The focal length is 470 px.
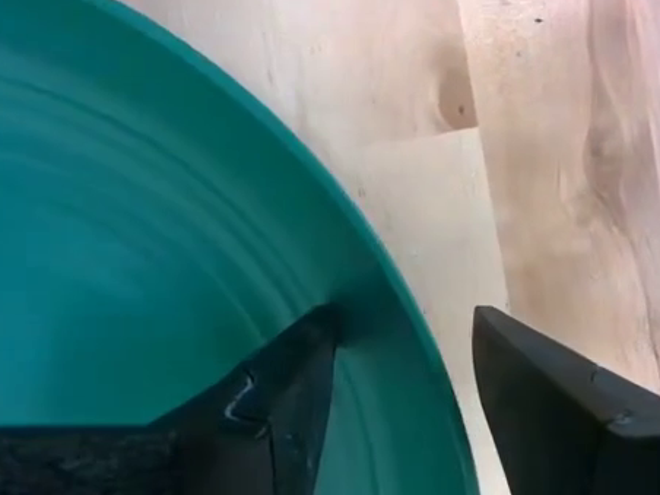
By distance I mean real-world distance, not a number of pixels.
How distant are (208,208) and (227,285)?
18mm

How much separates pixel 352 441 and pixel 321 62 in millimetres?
90

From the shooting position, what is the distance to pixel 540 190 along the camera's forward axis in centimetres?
11.2

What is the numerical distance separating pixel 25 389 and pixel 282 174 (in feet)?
0.257

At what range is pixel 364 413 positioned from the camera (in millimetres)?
109

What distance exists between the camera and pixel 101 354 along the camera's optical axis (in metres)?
0.115

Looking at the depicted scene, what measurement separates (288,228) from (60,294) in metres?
0.055

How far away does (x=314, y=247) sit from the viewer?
0.351 ft

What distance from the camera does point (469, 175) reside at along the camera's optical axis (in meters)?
0.113

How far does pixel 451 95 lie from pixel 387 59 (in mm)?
18

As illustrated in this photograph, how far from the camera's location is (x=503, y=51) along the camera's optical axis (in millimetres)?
112

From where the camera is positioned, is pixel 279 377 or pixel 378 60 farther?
pixel 378 60

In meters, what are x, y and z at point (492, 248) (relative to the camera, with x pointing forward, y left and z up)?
(0.114, -0.040, 0.000)

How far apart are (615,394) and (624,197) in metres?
0.069

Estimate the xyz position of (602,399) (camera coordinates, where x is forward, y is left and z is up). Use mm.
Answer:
(61, -37, -21)

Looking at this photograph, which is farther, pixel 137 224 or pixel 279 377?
pixel 137 224

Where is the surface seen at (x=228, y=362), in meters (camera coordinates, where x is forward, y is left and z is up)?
(0.112, 0.023, -0.027)

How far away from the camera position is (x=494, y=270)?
0.374 ft

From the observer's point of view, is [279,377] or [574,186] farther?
[574,186]

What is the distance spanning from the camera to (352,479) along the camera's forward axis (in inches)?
4.38

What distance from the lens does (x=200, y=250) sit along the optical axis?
111 mm
